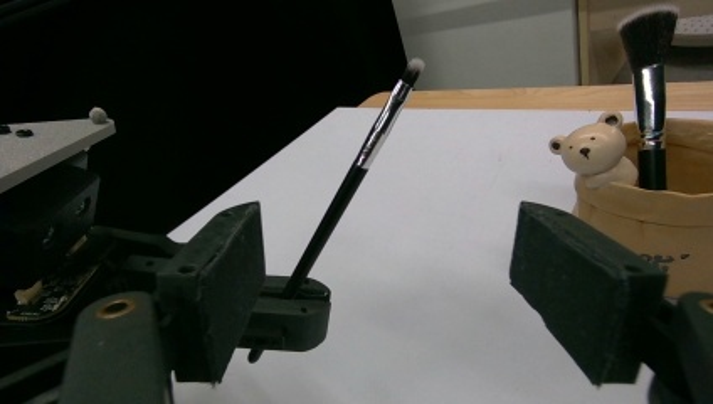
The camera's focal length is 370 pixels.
Question: Distance to the spot at pixel [322, 347] exceeds distance to the spot at pixel [427, 374] by how much in centimeters?
Answer: Relative to the camera, the spot at pixel [322, 347] is deeper than the spot at pixel [427, 374] by 4.4 centimeters.

Question: Quick one: depth of the spot at pixel [246, 216] in centimeters?
Answer: The spot at pixel [246, 216] appears at a camera distance of 9.5 centimeters.

Question: Say whether the spot at pixel [200, 292] is located less than 5 centimeters from the camera that shot this. Yes or no?
Answer: No

Question: How far away from the viewer does the spot at pixel [623, 339] sit in centimeters?
Answer: Seen from the camera, the spot at pixel [623, 339] lies at a depth of 6.5 centimeters.

Question: I want to know how far the spot at pixel [372, 359] is from the camera. Use centimeters.
Answer: The spot at pixel [372, 359] is at a depth of 24.1 centimeters.

Question: Give me the depth of the spot at pixel [301, 217]. Use centimeters.
Answer: Seen from the camera, the spot at pixel [301, 217] lies at a depth of 41.2 centimeters.

